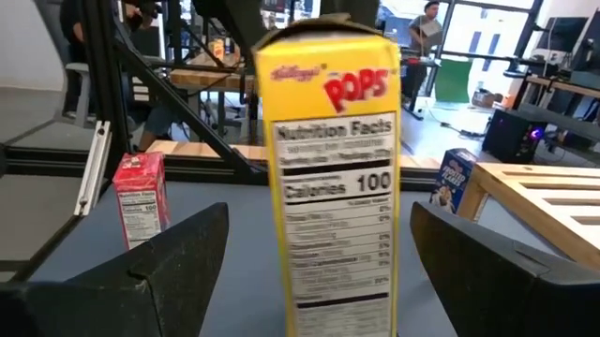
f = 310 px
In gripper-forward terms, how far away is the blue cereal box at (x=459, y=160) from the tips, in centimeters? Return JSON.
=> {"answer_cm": 32.9}
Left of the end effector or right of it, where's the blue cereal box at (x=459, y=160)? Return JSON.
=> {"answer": "right"}
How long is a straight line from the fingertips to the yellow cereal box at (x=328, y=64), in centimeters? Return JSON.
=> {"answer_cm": 5.3}
